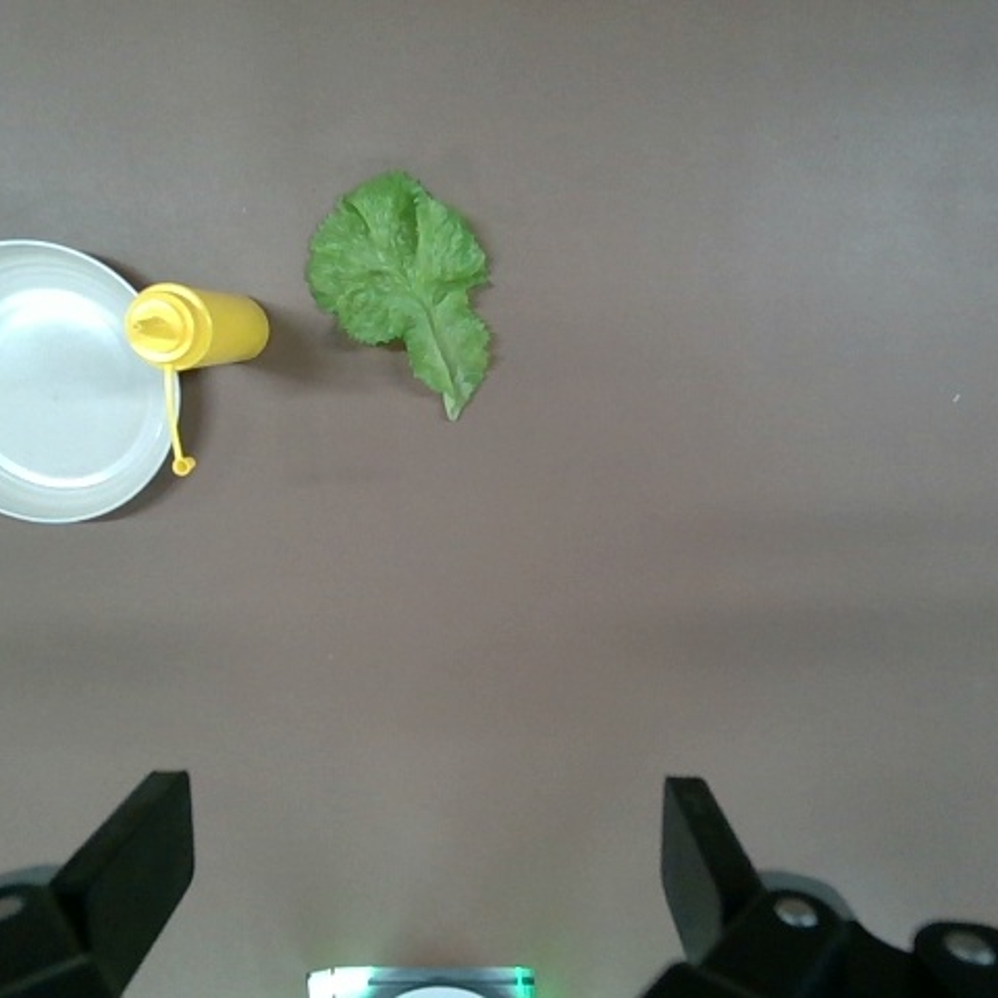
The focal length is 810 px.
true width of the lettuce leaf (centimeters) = 14.3
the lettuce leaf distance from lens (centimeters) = 56.3
